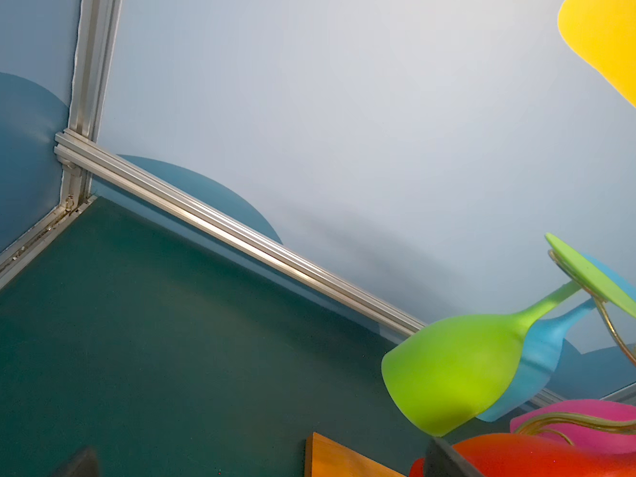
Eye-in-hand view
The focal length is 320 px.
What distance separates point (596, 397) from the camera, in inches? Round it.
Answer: 33 inches
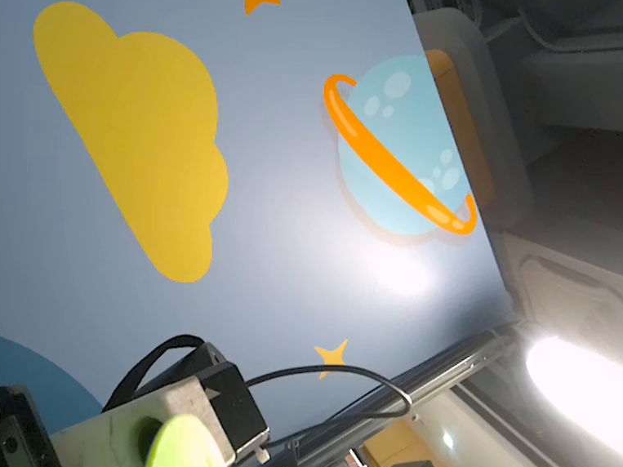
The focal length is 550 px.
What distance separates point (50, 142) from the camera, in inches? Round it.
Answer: 25 inches
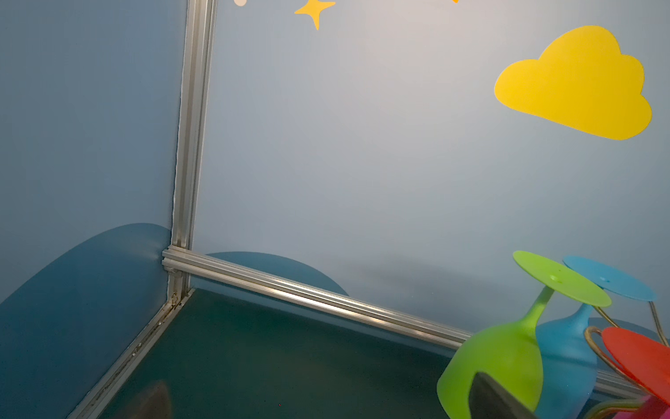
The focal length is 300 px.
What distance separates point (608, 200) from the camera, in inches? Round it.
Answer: 22 inches
